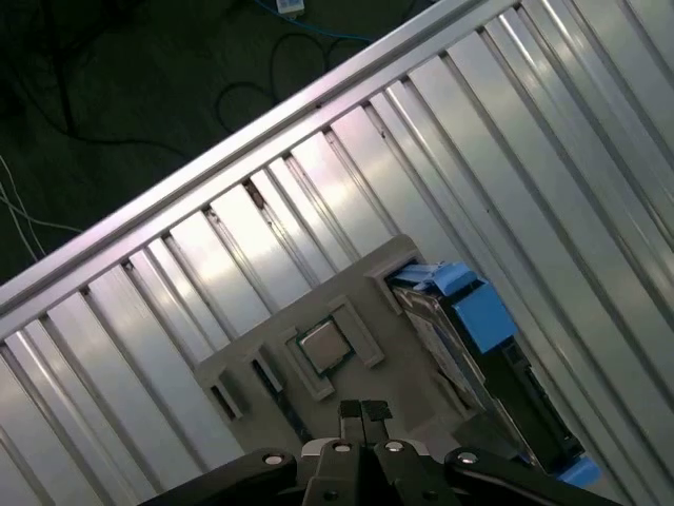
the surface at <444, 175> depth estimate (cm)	35.5
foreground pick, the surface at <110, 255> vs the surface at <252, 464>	surface at <252, 464>
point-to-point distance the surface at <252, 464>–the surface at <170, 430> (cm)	27.7
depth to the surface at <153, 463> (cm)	34.0
